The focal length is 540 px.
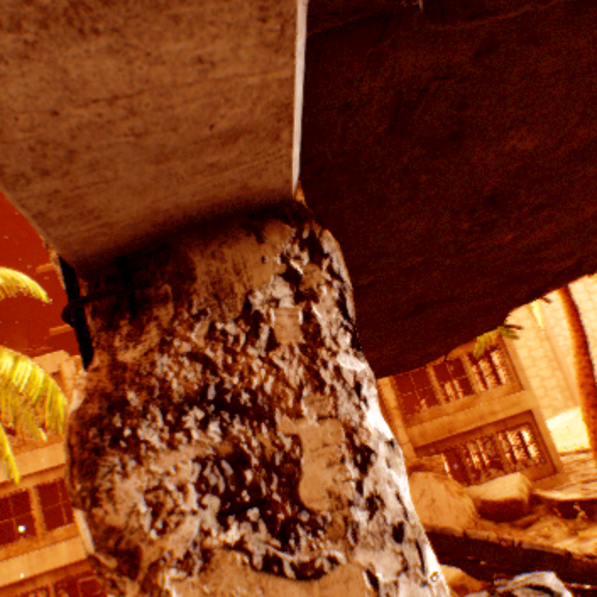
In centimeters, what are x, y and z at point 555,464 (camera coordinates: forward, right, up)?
(1775, 901, -582)

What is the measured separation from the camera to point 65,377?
18.4 m

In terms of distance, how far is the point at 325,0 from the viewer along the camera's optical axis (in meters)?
1.03

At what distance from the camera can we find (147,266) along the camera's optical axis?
1.06 metres

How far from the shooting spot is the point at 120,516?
884mm

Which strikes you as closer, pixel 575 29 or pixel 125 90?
pixel 125 90

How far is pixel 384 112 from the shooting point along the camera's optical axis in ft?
4.74

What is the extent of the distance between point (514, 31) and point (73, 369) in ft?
62.7

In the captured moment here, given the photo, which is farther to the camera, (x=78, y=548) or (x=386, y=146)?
(x=78, y=548)

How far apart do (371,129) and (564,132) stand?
2.42ft

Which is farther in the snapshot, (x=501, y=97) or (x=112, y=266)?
(x=501, y=97)

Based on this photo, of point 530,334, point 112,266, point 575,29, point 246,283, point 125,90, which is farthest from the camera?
point 530,334

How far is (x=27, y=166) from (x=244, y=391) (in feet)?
1.52

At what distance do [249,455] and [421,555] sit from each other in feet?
1.15

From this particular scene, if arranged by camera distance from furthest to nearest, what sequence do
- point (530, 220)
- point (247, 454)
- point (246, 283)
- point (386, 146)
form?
point (530, 220) > point (386, 146) > point (246, 283) > point (247, 454)

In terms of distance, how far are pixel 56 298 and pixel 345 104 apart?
2901cm

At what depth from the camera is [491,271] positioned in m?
3.13

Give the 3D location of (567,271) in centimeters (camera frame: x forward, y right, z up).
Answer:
(388, 199, 19)

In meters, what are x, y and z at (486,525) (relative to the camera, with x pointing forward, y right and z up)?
(11.83, 4.39, -5.30)

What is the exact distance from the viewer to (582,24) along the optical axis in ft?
4.36

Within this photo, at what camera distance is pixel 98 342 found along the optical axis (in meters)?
1.04

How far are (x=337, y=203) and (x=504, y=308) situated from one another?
2.99 meters

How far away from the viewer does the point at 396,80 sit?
1.34 meters
